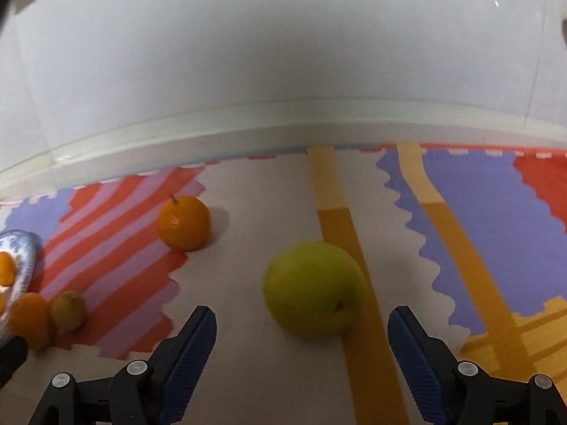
Suppose you list the objects from nearest to farthest relative to the camera. Is the yellow-green fruit at (314, 285) listed later than the orange at (184, 219)? Format: JSON
Answer: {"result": "no"}
If this image had been mistakenly mirrored left-to-right, on which side of the orange at (184, 219) would the yellow-green fruit at (314, 285) appear, left or right? Format: JSON
Answer: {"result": "left"}
Suppose the orange at (184, 219) stays put and the yellow-green fruit at (314, 285) is blown away from it. Would the yellow-green fruit at (314, 285) drift to the right in the photo? Format: JSON
Answer: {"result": "yes"}
